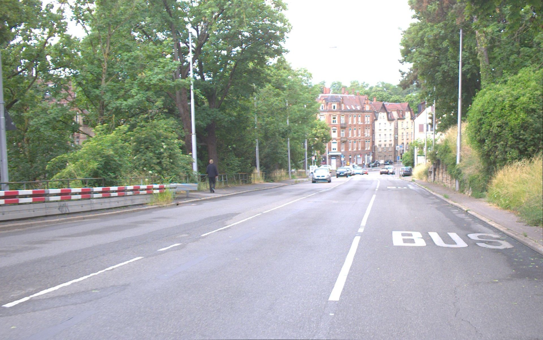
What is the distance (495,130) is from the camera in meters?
40.8

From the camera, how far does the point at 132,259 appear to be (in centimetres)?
1515

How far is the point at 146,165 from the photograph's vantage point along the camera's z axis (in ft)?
154

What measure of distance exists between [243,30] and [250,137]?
1377 cm

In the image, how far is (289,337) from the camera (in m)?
8.52

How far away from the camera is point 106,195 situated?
30.5 metres

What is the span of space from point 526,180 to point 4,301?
77.6 ft

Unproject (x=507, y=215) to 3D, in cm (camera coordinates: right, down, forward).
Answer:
(690, 141, 2814)

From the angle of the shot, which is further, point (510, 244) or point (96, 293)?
point (510, 244)

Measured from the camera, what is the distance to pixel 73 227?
74.6 feet

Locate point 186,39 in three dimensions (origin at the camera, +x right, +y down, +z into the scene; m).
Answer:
(-4.93, -7.47, 57.40)

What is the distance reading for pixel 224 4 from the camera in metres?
54.7

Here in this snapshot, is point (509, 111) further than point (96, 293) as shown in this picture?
Yes

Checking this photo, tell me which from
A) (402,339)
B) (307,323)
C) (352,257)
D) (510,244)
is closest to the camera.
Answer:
(402,339)

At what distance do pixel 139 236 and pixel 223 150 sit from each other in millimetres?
45956

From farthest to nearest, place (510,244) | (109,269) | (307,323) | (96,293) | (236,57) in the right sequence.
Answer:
(236,57)
(510,244)
(109,269)
(96,293)
(307,323)

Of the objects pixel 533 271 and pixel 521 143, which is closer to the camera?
pixel 533 271

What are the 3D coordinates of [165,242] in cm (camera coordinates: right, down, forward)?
(-200, 144, 1857)

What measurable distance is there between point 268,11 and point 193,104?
8695 mm

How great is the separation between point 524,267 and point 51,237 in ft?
30.7

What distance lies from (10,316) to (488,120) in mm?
33551

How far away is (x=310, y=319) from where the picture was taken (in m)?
9.53

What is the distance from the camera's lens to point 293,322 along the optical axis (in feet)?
30.5
